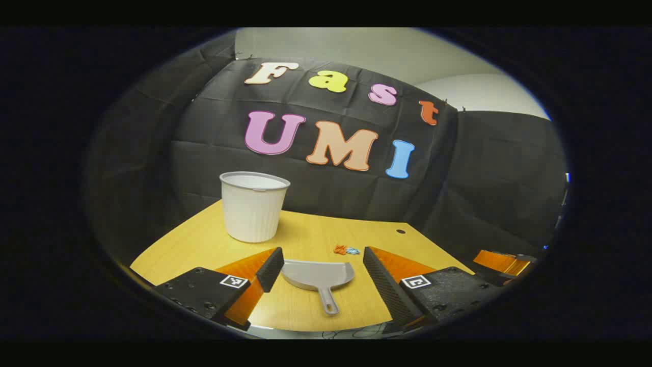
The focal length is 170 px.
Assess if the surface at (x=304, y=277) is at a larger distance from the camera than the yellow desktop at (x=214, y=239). no
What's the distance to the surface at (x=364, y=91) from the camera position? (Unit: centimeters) Around 79.0 cm.
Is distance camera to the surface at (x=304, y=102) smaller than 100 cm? yes
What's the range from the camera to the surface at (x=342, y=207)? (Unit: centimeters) 89.7 cm, roughly.
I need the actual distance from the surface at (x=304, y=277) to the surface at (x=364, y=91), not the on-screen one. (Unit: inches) My estimate is 41.1 in.
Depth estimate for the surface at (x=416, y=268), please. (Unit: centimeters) Maybe 9.0 cm.
